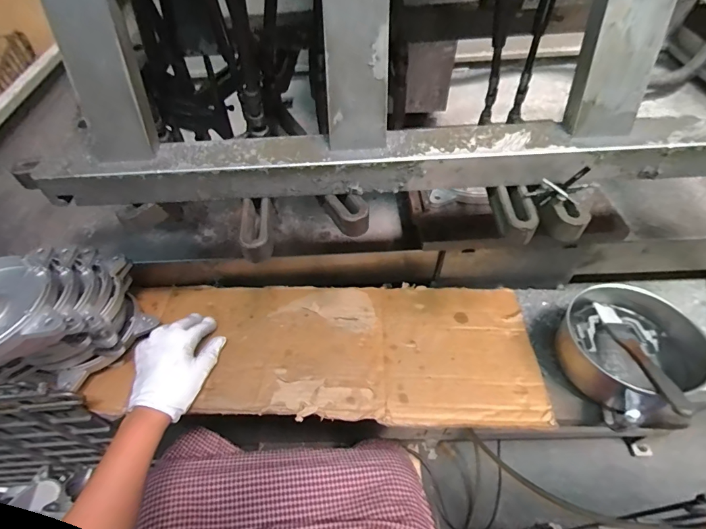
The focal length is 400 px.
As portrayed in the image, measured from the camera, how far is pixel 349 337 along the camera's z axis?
1.850ft

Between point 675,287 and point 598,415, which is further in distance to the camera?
point 675,287

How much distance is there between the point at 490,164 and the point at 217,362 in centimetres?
41.7

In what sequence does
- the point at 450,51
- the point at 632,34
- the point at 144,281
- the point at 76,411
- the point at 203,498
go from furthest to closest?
the point at 450,51 > the point at 144,281 > the point at 203,498 > the point at 76,411 > the point at 632,34

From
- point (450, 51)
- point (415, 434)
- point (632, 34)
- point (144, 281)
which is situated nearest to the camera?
point (632, 34)

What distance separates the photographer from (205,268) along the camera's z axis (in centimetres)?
61.7

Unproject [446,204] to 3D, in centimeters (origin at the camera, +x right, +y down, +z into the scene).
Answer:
(13.2, -8.5, 57.5)

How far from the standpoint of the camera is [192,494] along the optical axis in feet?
1.88

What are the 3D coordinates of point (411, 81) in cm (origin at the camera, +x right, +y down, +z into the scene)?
(12.2, -38.6, 84.4)

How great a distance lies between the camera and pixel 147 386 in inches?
18.68

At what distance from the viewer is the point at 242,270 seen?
0.63 m

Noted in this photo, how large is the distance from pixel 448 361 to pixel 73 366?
1.593 ft

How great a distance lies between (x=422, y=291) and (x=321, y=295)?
0.16 meters

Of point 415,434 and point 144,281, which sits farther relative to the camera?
point 415,434

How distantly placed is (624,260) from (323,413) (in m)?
0.52

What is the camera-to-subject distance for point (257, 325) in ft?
1.91

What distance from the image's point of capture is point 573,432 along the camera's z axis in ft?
3.90

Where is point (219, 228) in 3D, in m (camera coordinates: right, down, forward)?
(-0.221, -0.059, 0.637)

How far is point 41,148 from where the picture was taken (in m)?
0.63

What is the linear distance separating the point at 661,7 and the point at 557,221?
0.19 metres

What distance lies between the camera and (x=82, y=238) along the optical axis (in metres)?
0.62

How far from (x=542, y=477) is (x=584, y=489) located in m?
0.13
